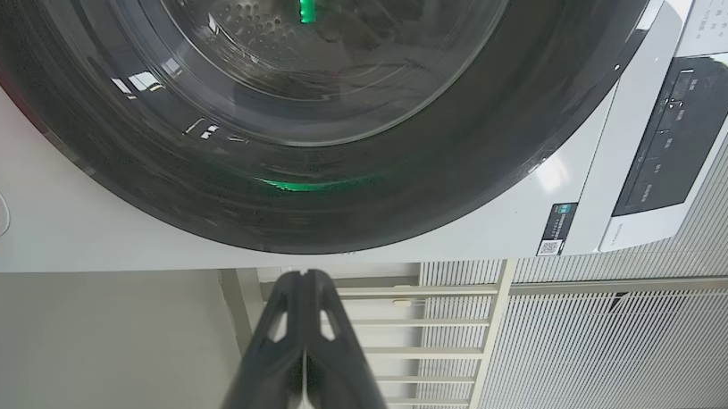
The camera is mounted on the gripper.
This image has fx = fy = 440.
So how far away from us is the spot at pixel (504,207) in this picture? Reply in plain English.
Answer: Along the camera's viewing axis, the spot at pixel (504,207) is 41 cm out.
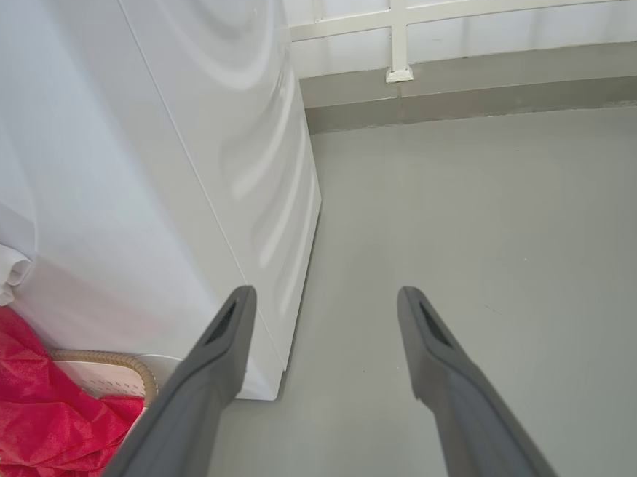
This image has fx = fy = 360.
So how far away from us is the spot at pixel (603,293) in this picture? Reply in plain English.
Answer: Along the camera's viewing axis, the spot at pixel (603,293) is 44 cm out.
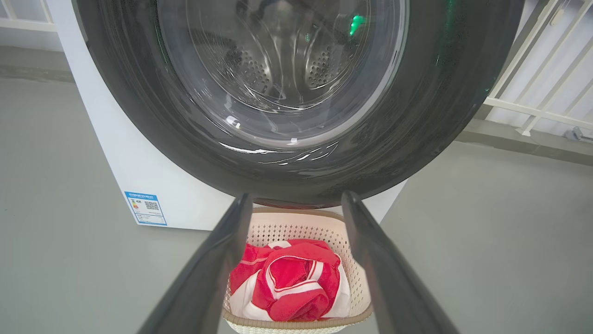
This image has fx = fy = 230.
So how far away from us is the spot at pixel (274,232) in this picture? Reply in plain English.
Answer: Along the camera's viewing axis, the spot at pixel (274,232) is 49 cm out.
